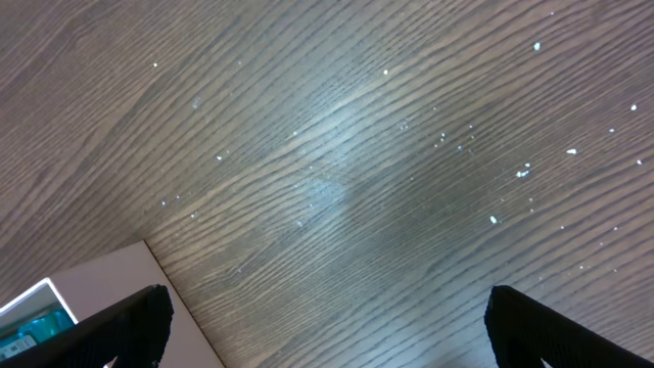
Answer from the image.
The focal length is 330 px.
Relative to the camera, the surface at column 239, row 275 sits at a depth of 32 centimeters.
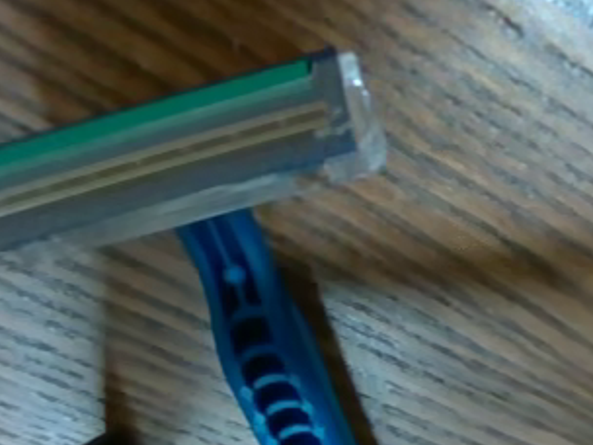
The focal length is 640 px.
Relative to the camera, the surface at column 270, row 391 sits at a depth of 8 centimeters.
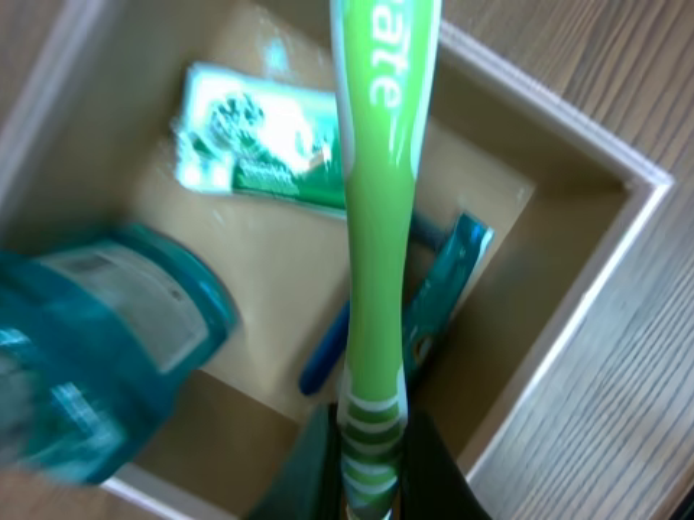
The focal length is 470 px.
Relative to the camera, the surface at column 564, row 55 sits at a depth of 24 centimeters.
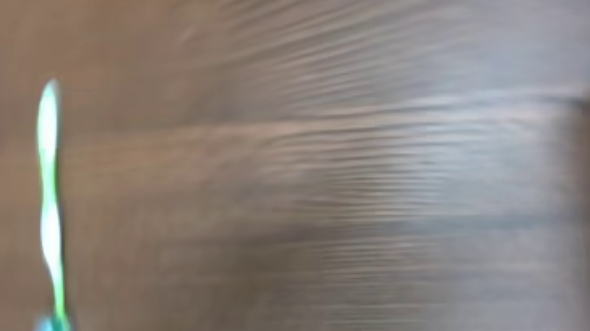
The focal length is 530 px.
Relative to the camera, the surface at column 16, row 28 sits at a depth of 37 centimeters.
